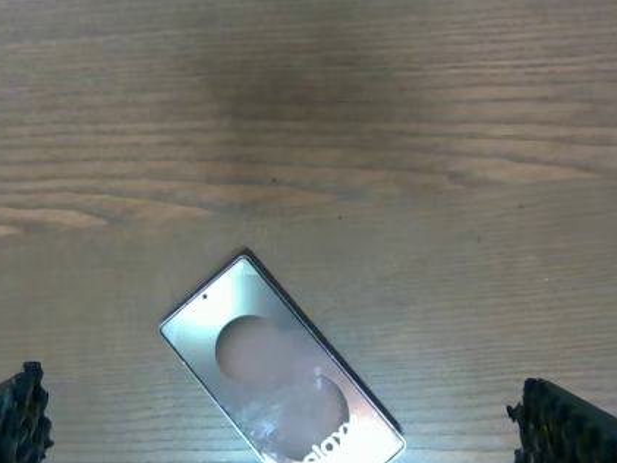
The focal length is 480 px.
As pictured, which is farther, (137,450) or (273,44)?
(273,44)

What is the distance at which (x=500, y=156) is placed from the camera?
0.341 metres

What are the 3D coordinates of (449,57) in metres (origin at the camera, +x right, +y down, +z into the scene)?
(0.102, -0.127, 0.351)

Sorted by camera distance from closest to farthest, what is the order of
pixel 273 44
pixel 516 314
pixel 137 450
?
pixel 137 450 → pixel 516 314 → pixel 273 44

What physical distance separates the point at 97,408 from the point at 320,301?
164 millimetres

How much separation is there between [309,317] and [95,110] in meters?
0.211

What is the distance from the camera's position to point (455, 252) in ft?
1.084

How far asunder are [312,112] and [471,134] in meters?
0.114

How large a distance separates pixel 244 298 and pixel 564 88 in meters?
0.275

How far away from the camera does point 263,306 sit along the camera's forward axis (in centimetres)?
31.0

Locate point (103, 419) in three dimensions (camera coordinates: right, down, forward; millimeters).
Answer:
(-136, 124, 307)

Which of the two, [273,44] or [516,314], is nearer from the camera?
[516,314]

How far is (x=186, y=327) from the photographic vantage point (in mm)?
309

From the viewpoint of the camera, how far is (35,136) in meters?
0.333

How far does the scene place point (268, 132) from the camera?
0.339m

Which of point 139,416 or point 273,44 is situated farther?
point 273,44

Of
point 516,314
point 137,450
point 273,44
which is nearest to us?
point 137,450

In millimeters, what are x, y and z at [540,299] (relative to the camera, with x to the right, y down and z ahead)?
(157, 47, 328)

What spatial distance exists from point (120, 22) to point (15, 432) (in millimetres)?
338

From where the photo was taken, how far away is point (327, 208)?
332 mm

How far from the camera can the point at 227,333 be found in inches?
12.15

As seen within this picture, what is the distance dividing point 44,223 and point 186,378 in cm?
14.6

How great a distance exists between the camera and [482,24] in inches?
14.01
